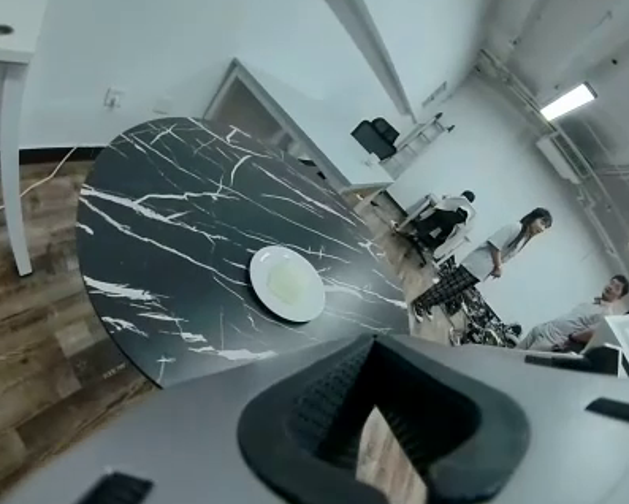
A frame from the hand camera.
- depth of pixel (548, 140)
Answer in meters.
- 2.406m
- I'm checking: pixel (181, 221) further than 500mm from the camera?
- No
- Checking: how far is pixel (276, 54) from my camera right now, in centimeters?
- 121.7cm
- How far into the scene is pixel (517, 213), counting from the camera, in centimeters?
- 330.9cm
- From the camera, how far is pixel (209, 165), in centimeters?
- 50.8cm
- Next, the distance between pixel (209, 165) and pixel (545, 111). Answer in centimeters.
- 391.6cm
